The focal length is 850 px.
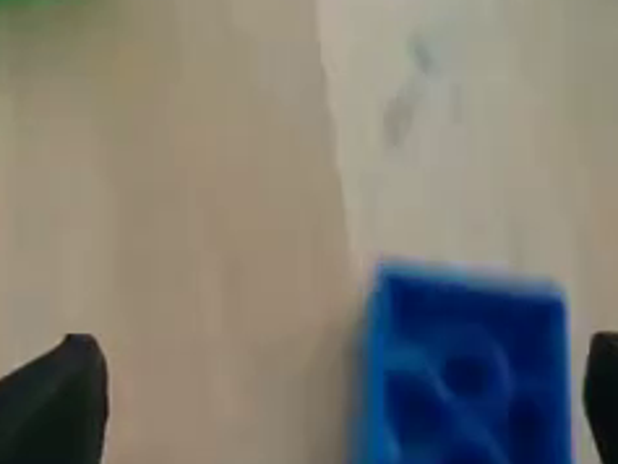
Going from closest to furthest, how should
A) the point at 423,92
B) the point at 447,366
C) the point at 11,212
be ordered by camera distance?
1. the point at 447,366
2. the point at 11,212
3. the point at 423,92

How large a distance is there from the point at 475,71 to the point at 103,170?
8.6 centimetres

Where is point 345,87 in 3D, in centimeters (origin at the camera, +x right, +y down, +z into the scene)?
(0.8, -3.1, 18.5)

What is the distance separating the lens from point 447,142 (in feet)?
0.598

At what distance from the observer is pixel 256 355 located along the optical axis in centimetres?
15.4

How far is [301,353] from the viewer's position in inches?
6.11

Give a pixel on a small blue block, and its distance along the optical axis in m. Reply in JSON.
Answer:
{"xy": [468, 428], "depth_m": 0.131}

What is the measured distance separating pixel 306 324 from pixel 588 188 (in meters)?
0.069

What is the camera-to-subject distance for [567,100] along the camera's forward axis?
0.193m

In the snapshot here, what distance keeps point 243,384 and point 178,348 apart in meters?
0.013

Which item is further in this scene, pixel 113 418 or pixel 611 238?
pixel 611 238

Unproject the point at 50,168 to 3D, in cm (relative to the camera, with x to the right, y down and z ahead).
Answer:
(-5.1, -1.3, 16.5)

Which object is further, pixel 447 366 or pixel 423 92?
pixel 423 92

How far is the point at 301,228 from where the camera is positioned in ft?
0.549

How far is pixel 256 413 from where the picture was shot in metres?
0.149

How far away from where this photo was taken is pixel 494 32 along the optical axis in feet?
0.653

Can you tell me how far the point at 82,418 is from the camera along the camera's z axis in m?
0.093
